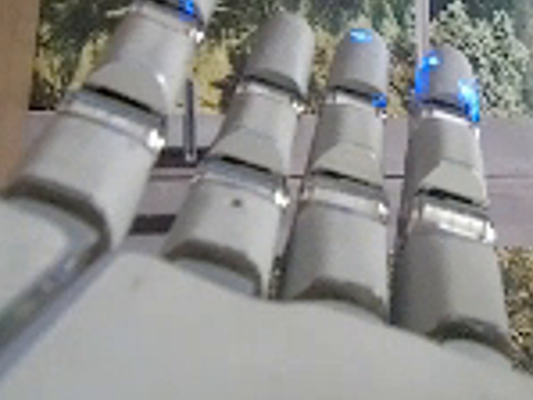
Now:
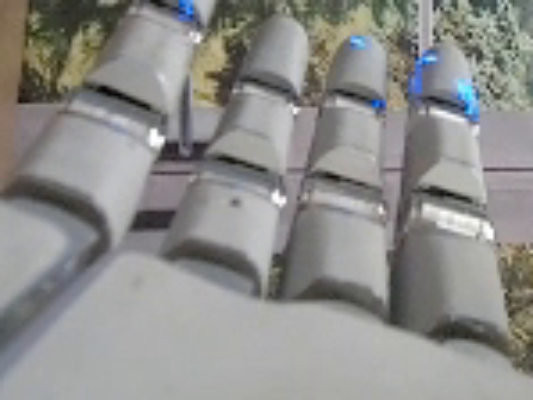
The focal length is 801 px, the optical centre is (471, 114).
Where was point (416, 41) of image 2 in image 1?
[414, 49]
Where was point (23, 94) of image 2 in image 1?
[34, 102]
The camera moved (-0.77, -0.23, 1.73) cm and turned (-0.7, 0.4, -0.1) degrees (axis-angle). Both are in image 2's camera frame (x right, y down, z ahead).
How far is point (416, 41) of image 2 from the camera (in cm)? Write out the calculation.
Same point in image 1: (414, 49)
Lens distortion: small
Corrected for the turn = (414, 49) rotated by (0.7, -0.4, 0.1) degrees = (408, 39)
Parallax in x = 408 - 416 = -8 px, too small to triangulate
Depth ~ 63.7 cm
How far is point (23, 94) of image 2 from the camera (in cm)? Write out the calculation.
Same point in image 1: (34, 102)
Lens distortion: small
Corrected for the turn = (34, 102) rotated by (0.7, -0.4, 0.1) degrees = (27, 91)
Parallax in x = 27 - 23 = 4 px, too small to triangulate
Depth ~ 55.6 cm
